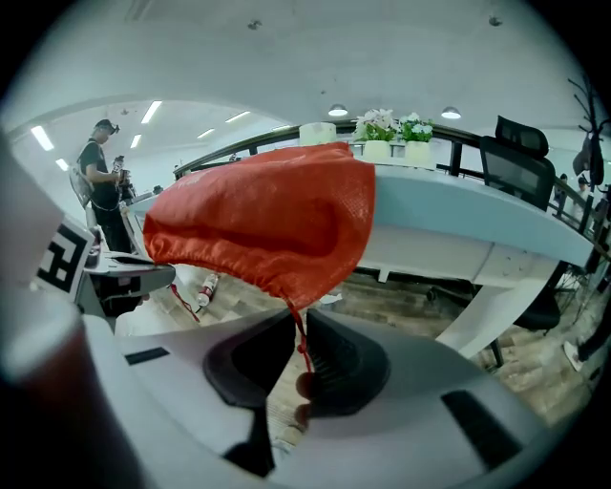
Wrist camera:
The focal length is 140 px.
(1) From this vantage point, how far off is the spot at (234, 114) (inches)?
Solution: 143.0 in
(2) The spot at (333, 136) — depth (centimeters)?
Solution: 55.2 cm
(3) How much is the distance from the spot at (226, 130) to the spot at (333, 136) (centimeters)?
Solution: 623.0 cm
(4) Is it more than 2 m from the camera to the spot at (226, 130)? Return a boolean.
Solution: true
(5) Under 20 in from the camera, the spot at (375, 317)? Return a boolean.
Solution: false
